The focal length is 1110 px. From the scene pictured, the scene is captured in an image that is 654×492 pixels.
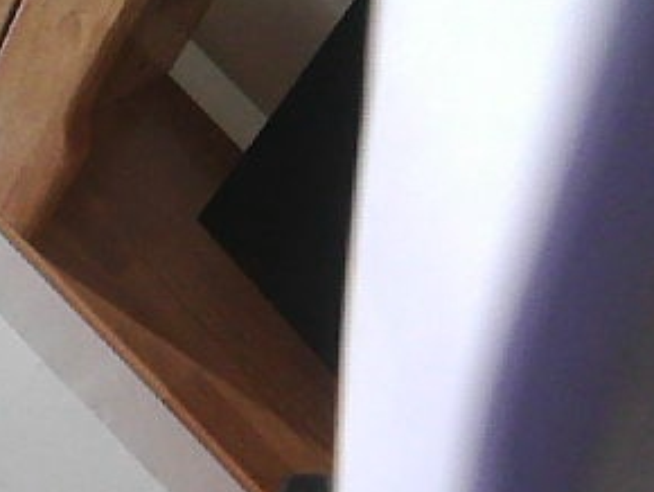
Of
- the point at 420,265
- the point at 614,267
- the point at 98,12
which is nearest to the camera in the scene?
the point at 420,265

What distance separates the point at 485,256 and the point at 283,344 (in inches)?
31.00

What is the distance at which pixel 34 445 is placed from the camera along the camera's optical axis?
2.974ft

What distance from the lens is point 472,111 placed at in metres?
0.073

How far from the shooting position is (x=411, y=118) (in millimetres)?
75

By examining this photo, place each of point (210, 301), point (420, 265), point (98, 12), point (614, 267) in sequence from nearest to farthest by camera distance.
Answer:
1. point (420, 265)
2. point (614, 267)
3. point (98, 12)
4. point (210, 301)

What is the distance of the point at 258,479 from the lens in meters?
0.809

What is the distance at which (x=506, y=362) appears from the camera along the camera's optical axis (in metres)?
0.085

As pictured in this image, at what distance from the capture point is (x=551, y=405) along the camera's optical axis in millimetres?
107

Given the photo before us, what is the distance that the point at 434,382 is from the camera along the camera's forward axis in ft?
0.242

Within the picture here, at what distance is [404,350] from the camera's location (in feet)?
0.246

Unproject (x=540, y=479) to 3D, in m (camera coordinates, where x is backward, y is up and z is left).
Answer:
(-0.116, -0.025, -0.023)

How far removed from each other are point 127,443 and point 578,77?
851mm

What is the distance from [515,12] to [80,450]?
86.8 centimetres

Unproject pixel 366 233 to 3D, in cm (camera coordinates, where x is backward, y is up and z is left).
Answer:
(-7.7, 0.1, -0.3)

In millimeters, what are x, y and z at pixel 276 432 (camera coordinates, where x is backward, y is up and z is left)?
(-831, -140, 38)

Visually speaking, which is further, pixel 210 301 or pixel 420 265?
pixel 210 301

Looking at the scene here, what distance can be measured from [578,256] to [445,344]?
21 mm

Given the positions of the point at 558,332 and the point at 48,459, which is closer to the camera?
the point at 558,332

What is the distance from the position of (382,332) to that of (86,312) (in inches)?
30.15

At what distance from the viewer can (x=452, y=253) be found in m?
0.075

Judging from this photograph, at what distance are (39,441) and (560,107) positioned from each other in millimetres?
881
